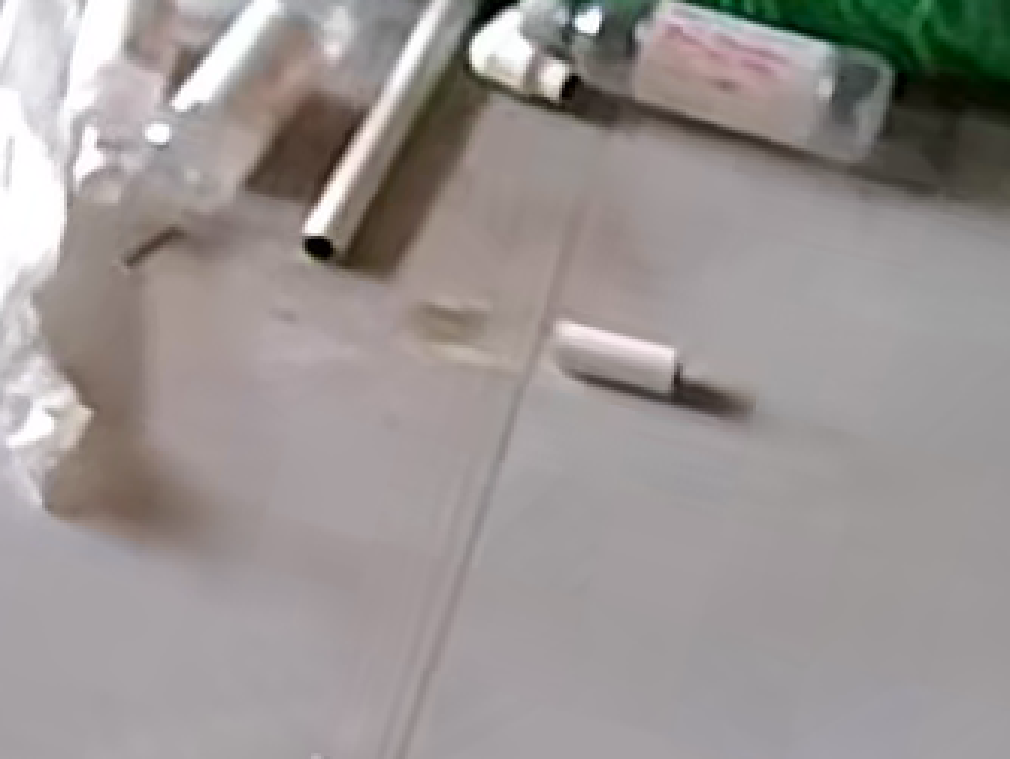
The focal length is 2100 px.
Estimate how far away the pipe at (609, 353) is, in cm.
118.1
